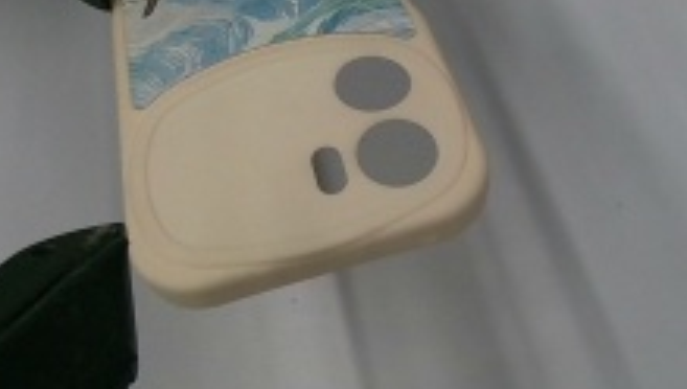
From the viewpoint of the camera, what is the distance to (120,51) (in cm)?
18.3

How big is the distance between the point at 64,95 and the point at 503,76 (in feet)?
0.63

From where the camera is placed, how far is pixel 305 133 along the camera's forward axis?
15.8 centimetres

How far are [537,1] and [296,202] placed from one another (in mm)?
199

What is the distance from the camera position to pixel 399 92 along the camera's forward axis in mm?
160

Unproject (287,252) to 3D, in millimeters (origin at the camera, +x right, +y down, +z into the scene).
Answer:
(-11, 12, 143)

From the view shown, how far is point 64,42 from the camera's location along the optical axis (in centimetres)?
32.8

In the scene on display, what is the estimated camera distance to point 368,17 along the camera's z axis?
0.571 feet

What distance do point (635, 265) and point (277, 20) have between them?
149mm

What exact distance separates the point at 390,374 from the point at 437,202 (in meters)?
0.10

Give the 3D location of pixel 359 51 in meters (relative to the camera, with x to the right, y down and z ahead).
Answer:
(0.004, -0.035, 0.168)

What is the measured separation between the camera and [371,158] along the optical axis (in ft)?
0.50

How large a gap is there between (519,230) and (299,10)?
11.8cm

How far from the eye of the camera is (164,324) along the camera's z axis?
24.9 centimetres

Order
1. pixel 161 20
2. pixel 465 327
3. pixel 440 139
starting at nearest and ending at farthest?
pixel 440 139 < pixel 161 20 < pixel 465 327

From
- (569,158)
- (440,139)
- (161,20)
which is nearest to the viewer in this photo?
(440,139)

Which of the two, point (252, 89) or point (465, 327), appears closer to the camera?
point (252, 89)

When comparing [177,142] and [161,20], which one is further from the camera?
[161,20]

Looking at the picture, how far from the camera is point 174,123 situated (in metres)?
0.17

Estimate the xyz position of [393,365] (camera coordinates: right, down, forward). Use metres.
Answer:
(0.017, 0.057, 0.228)

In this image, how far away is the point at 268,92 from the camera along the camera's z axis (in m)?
0.17

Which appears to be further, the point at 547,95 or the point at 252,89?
the point at 547,95

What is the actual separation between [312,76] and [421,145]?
0.111 ft
